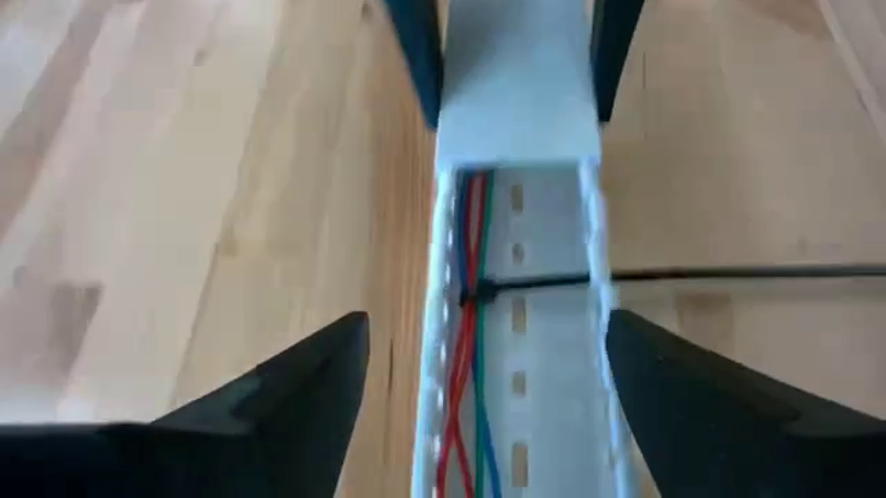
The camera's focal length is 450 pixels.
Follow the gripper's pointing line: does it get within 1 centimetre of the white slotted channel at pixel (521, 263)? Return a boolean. False
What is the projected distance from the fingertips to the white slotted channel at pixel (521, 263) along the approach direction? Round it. Roughly 7 centimetres.
